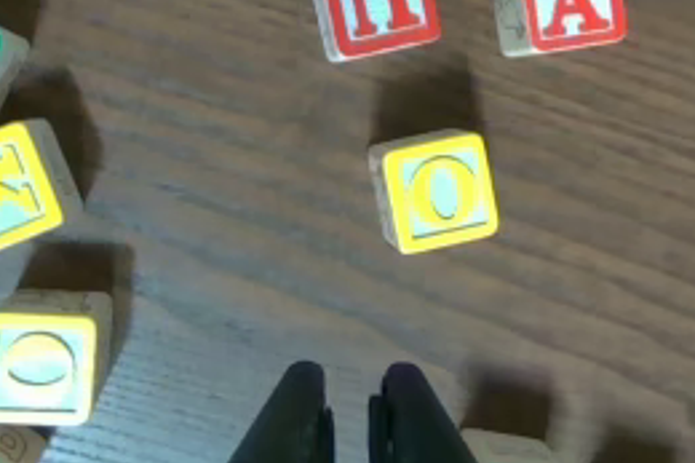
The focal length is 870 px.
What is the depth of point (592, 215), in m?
0.284
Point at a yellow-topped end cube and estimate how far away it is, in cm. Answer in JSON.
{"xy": [52, 327], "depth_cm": 23.4}
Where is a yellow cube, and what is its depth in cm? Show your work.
Pixel: (431, 172)
Endpoints: (377, 202), (489, 179)
Span in the image = sqrt((489 - 377)^2 + (202 - 179)^2) = 114 px
Real span: about 3.3 cm
Depth = focal length * real span / span in the image = 870 * 3.3 / 114 = 25.2 cm
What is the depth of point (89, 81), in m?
0.264
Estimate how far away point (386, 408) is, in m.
0.082
